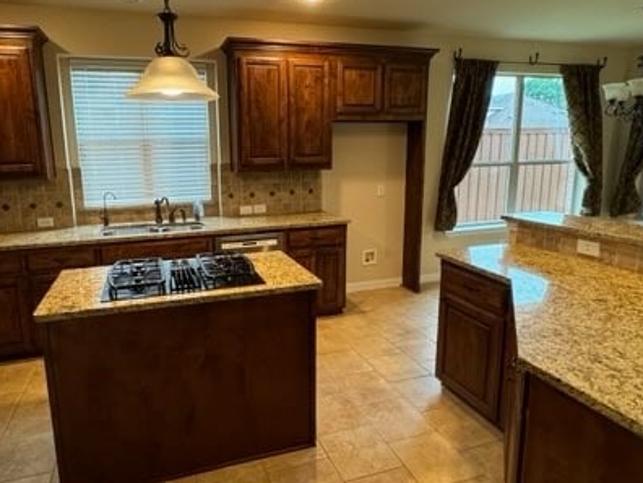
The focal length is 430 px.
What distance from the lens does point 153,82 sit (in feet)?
6.37

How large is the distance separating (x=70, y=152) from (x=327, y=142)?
232 centimetres

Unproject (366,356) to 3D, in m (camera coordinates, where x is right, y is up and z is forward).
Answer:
(0.32, -0.88, 3.46)

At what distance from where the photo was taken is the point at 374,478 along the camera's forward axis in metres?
2.23

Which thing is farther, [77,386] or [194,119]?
[194,119]

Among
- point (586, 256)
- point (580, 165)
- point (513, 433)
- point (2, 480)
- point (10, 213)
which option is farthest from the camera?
point (580, 165)

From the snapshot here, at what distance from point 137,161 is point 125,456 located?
8.69ft

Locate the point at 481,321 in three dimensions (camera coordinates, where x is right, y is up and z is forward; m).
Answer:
(0.87, -0.44, 2.59)

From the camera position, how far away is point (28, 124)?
3.08 metres

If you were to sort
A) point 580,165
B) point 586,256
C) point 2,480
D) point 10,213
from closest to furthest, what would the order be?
point 2,480
point 586,256
point 10,213
point 580,165

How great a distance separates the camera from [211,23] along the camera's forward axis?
12.4 ft

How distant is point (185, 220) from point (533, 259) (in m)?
2.80

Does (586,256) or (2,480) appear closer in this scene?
(2,480)

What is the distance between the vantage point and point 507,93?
5.39 m

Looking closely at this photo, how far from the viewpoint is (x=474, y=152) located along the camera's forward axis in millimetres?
5089

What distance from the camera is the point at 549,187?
5.93 meters

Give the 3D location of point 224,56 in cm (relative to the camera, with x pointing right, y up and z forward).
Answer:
(-90, 171, 383)

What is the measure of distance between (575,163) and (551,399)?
17.3 feet

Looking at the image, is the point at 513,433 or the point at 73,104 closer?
the point at 513,433

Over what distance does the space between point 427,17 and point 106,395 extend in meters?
4.01

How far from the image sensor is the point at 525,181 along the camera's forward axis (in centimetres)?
576

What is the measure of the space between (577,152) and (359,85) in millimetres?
3284

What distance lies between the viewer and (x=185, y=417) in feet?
6.87
